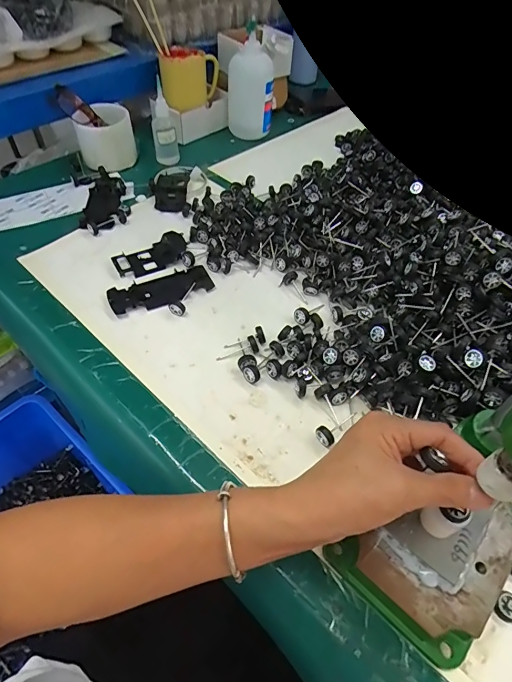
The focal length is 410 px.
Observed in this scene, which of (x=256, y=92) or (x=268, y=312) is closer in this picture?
(x=268, y=312)

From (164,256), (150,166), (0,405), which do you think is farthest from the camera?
(0,405)

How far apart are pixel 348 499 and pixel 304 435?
0.153 m

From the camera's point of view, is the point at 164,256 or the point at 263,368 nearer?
the point at 263,368

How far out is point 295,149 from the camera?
0.754m

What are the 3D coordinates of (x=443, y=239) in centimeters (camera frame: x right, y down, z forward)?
(21.4, -11.6, 46.9)

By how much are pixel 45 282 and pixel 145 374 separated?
19.7 centimetres

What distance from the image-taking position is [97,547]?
0.261 metres

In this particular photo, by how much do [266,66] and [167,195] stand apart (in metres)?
0.297

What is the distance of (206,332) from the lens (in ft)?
1.559

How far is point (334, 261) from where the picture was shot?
0.527 m

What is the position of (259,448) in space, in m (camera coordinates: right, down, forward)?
(0.004, 0.102, 0.391)

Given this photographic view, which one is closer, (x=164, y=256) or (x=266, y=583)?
(x=266, y=583)

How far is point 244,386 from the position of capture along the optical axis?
43.3cm

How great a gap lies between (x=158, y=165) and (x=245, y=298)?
1.120 ft

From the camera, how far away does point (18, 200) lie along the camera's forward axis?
607 mm

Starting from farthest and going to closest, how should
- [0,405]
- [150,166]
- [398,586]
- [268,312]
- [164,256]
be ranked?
1. [0,405]
2. [150,166]
3. [164,256]
4. [268,312]
5. [398,586]

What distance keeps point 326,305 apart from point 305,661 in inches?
13.91

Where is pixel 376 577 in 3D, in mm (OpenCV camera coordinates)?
(88, 173, 302)

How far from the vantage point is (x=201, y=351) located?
0.458 metres

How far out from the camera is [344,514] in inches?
9.82

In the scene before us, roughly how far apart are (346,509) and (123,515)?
0.473 ft

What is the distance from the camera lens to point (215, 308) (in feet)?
1.645
